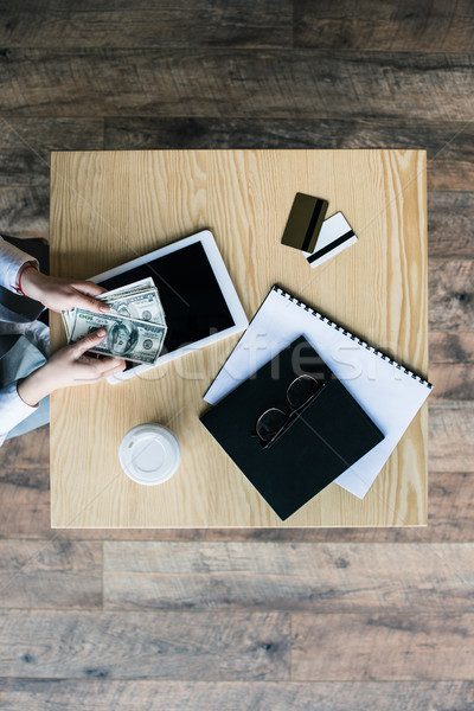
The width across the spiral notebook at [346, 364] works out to 0.228 metres.
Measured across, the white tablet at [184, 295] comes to 0.168 metres.
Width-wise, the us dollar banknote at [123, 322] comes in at 0.157 metres.
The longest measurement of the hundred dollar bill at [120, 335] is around 0.143 metres.
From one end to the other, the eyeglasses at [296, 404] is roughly 0.135 metres.
